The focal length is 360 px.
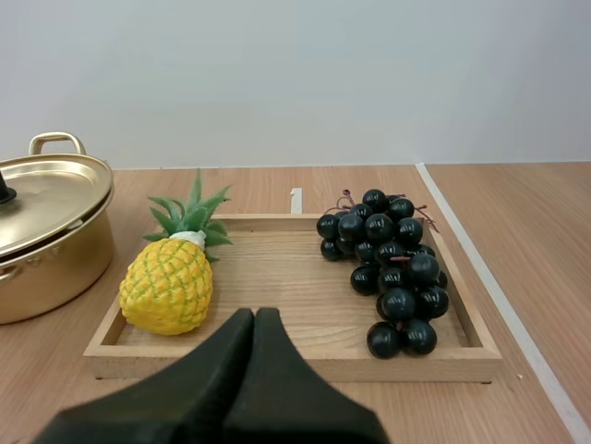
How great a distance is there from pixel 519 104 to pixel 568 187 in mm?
116

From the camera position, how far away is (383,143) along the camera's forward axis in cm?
47.1

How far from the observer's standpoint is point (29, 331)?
0.274 meters

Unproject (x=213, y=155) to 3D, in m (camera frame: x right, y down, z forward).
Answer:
(-0.114, -0.094, 0.483)

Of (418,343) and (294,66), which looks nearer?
(418,343)

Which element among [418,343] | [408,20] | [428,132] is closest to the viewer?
[418,343]

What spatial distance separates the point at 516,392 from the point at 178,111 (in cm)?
44.5

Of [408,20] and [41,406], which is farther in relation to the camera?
[408,20]

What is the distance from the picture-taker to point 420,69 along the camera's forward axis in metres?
0.419

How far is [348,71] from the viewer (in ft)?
1.381

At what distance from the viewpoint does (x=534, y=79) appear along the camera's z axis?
1.385 ft

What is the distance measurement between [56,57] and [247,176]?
10.24 inches

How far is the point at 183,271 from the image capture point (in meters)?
0.235

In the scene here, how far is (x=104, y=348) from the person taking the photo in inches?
9.13

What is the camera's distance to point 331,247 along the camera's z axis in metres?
0.306

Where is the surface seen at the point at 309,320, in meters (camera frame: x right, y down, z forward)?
(0.009, 0.070, 0.265)

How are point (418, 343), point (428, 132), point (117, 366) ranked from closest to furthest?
point (418, 343)
point (117, 366)
point (428, 132)

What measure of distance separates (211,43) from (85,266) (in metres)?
0.277

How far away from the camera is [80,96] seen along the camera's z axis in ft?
1.453

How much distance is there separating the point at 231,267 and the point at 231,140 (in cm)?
21.9

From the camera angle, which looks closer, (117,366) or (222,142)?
(117,366)

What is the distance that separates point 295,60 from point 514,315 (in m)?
0.343

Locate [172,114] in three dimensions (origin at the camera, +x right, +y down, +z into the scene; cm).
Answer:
(-16.0, -14.2, 45.3)
